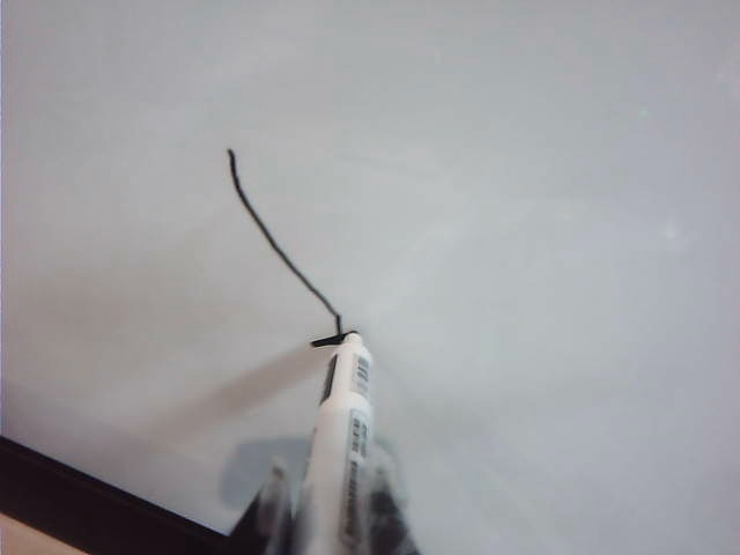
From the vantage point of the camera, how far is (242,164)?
0.18m

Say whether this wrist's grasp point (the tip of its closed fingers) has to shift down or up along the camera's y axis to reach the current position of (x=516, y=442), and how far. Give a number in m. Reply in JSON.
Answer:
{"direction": "down", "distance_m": 0.025}

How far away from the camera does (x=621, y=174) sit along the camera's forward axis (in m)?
0.14

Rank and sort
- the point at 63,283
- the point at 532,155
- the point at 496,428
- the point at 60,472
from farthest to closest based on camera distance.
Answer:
the point at 60,472 > the point at 63,283 > the point at 496,428 > the point at 532,155

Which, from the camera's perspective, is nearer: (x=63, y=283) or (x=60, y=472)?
(x=63, y=283)

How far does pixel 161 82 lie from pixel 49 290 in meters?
0.13

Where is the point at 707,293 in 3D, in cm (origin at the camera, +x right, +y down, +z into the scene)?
(9.3, 0.5, 14.9)

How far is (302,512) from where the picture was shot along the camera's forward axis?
97mm

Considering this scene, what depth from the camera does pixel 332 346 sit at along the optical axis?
203mm

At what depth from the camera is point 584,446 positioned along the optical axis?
18.7cm

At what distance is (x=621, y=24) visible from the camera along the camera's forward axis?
0.13 metres

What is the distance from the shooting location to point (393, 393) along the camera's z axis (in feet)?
0.67

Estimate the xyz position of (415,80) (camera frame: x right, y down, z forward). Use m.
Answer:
(0.011, -0.055, 0.147)

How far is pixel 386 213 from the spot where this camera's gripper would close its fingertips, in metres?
0.09

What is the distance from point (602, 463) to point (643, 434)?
0.064 ft

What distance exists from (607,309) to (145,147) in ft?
0.54

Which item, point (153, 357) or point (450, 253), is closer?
point (450, 253)

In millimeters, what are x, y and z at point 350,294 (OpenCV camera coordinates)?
(-9, 7, 189)

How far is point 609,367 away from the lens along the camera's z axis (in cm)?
16.9

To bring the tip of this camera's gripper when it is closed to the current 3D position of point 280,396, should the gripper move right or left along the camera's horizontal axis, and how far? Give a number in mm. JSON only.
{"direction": "left", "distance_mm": 32}

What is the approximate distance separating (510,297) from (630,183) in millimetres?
49

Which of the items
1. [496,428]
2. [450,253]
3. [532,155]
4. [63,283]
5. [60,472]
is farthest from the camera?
[60,472]

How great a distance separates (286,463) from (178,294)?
93 mm

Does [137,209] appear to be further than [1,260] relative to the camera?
No

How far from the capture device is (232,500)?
0.27 metres

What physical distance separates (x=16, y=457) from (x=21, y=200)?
0.578ft

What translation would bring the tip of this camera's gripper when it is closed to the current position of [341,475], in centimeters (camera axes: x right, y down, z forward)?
(0.2, 0.2, 0.8)
